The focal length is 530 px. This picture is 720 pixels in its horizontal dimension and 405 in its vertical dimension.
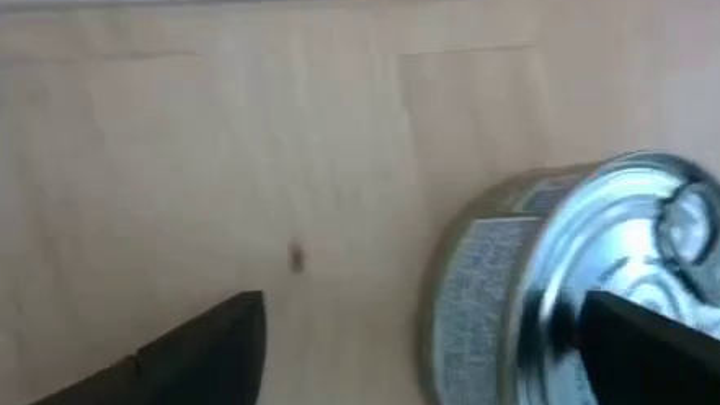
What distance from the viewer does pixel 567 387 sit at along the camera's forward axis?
0.099m

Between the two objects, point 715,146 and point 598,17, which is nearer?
point 598,17

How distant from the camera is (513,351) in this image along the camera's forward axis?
0.096 meters

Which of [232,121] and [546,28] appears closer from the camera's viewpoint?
[232,121]

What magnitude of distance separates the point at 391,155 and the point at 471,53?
35mm

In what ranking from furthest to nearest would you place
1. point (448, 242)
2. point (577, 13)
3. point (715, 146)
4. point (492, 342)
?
point (715, 146) > point (577, 13) > point (448, 242) > point (492, 342)

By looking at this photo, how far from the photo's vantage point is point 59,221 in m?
0.093

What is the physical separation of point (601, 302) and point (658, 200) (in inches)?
1.12

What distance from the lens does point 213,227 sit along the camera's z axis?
0.104m

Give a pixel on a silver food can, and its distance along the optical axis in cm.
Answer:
(551, 386), 9.7 cm

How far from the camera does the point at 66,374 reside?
92 mm

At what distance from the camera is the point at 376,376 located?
0.388 ft

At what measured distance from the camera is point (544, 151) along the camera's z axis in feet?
0.469

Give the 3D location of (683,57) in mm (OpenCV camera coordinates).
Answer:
(105, -47, 172)

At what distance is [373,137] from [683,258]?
0.233 ft

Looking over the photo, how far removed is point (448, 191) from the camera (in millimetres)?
129

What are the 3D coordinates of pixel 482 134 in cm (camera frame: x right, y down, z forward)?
(3.1, -1.7, 13.4)

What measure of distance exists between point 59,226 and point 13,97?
0.023 meters
